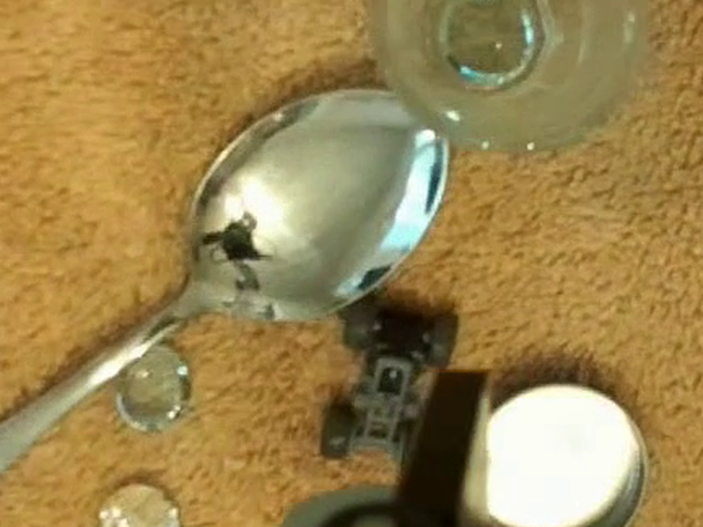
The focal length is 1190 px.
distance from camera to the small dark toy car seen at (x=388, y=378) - 27.3 centimetres.
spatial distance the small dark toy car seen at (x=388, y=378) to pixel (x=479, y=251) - 3.6 centimetres.
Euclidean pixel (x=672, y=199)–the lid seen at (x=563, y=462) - 6.9 centimetres.
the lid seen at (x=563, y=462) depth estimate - 28.2 centimetres.
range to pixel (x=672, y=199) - 27.6 centimetres.
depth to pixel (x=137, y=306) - 28.1 centimetres.
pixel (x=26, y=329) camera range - 28.0 centimetres.
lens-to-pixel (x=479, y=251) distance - 27.9 centimetres.
